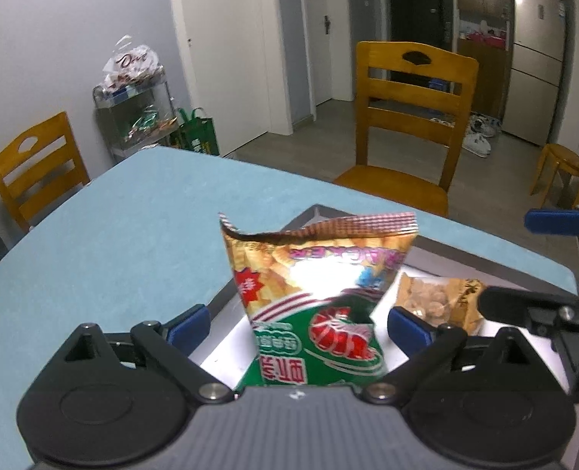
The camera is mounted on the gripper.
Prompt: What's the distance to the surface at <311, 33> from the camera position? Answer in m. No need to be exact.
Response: 2.5 m

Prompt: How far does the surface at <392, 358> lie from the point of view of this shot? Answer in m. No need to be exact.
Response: 0.2 m

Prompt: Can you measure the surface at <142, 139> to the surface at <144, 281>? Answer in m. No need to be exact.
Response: 1.2 m

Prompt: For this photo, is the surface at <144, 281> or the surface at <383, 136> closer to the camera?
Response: The surface at <144, 281>

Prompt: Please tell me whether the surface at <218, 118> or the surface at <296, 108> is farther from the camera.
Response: The surface at <296, 108>

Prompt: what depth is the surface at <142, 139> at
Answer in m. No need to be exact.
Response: 1.2 m

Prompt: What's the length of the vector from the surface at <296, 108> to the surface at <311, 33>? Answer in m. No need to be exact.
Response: 1.0 m

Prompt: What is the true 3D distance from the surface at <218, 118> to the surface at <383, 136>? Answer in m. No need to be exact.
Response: 1.4 m

